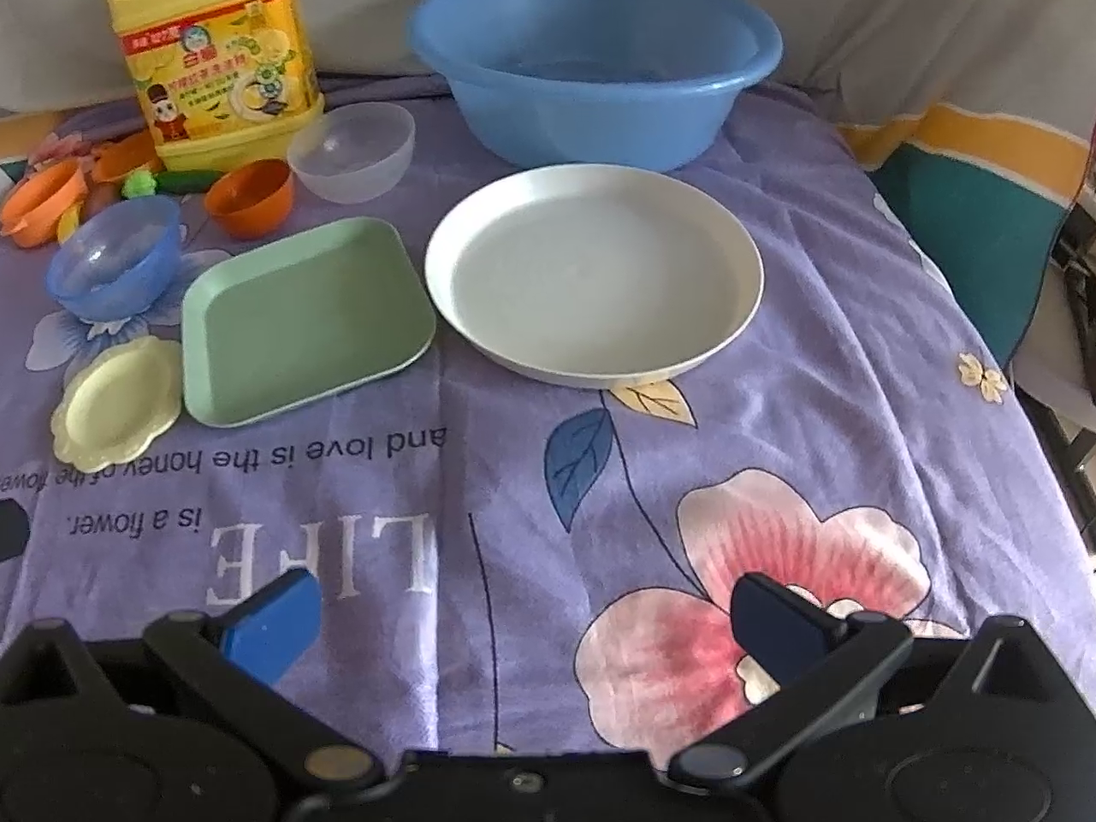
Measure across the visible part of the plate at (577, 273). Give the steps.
Physical size ≈ 18.7 cm
Edges: (425, 263), (762, 289)
Size in the image = √((762 - 425)² + (289 - 263)²) = 338 px
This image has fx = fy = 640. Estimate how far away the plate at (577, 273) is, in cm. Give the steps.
Depth = focal length · physical size / size in the image = 640 · 18.7 / 338 = 35.4 cm
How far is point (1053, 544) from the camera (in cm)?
24.7
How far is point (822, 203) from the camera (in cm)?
40.6
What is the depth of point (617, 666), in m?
0.232
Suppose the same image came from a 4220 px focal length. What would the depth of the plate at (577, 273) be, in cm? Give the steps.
Depth = focal length · physical size / size in the image = 4220 · 18.7 / 338 = 233.5 cm
